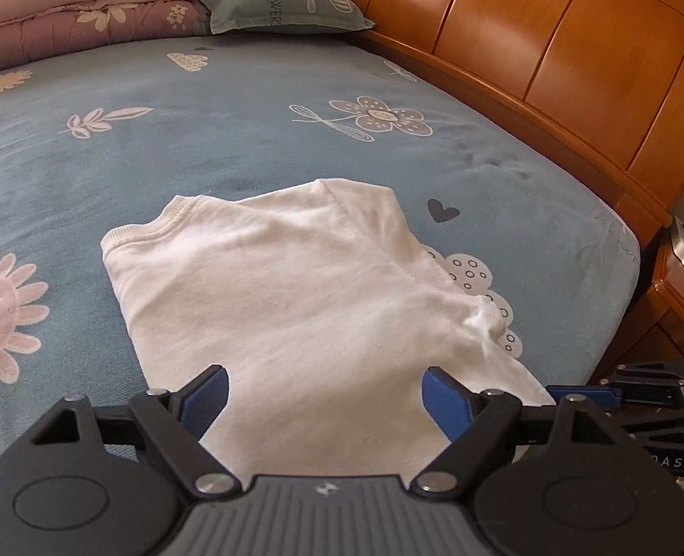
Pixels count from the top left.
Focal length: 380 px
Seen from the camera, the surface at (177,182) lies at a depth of 31.2 centimeters.
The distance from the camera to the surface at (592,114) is 56.4 centimeters.
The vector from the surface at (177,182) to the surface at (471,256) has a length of 28.2 centimeters.
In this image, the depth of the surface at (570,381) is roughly 27.2 centimeters.
